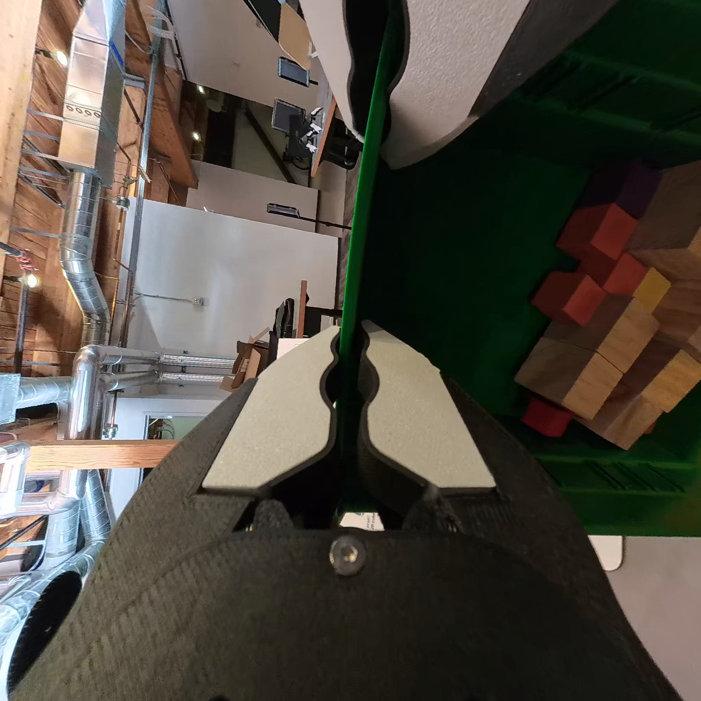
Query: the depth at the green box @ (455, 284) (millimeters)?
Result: 194
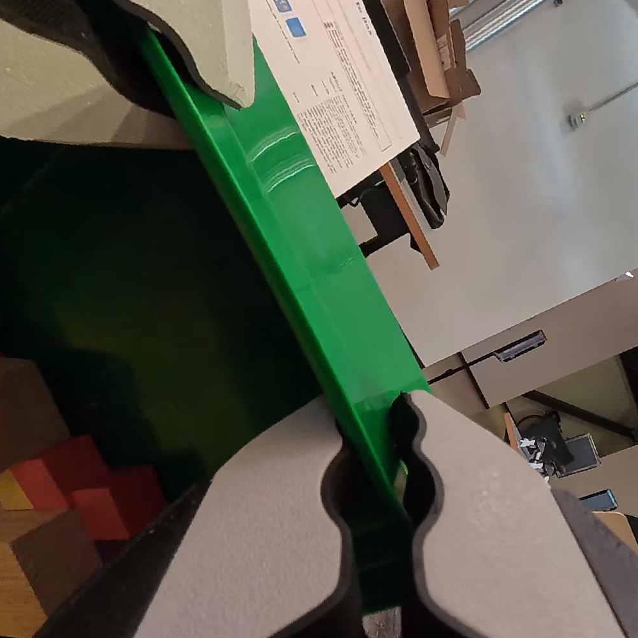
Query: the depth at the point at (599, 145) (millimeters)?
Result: 4255
